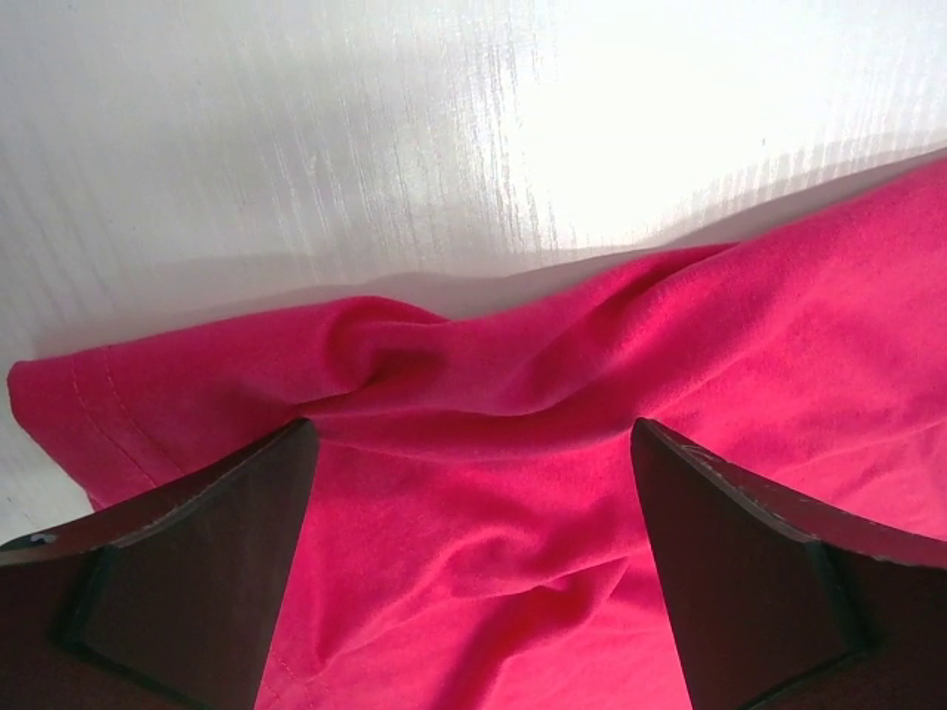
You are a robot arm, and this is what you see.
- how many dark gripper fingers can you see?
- two fingers
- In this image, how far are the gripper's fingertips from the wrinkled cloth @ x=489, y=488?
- 0.027m
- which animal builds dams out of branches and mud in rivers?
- beavers build dams out of branches and mud.
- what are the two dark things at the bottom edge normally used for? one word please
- gripping
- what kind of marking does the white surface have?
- fine streaky grain lines
